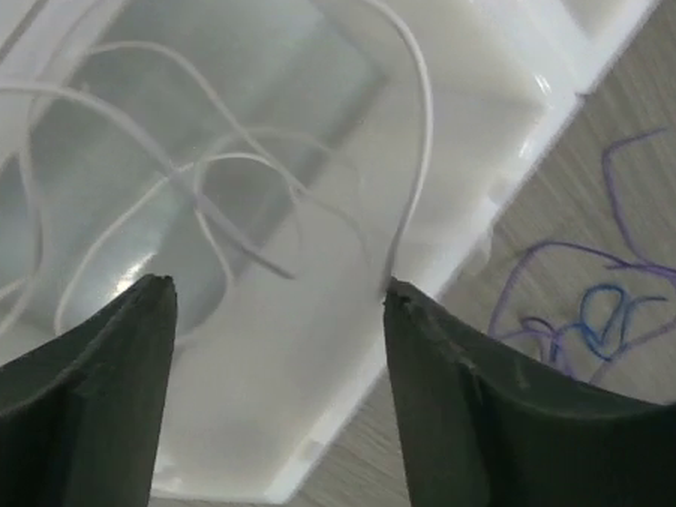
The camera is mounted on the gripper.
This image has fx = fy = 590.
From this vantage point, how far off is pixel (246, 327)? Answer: 0.201 m
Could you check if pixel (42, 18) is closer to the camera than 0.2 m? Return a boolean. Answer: True
